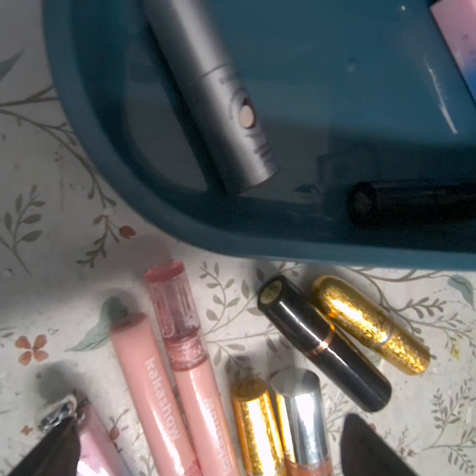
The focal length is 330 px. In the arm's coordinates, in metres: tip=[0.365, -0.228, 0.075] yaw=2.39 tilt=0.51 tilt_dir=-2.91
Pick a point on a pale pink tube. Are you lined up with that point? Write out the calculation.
Pale pink tube: pixel (133, 337)
Where the gripper would land: (177, 370)
Gap right in the picture ≈ -0.016 m
Gap up in the picture ≈ 0.015 m
Picture right, in the arm's axes = (cos(yaw), sin(yaw)) = (cos(2.39), sin(2.39)) = (-0.731, 0.683)
Picture up, in the arm's axes = (-sin(yaw), cos(yaw)) = (-0.683, -0.731)
Move = gap right · picture right + gap up · picture up = -0.016 · (-0.731, 0.683) + 0.015 · (-0.683, -0.731) = (0.001, -0.022) m
New position = tip + move = (0.365, -0.228) + (0.001, -0.022) = (0.366, -0.250) m
Distance to move = √(0.001² + (-0.022)²) = 0.022 m
Lined up (within 0.02 m)? 0.022 ≥ 0.02, so no
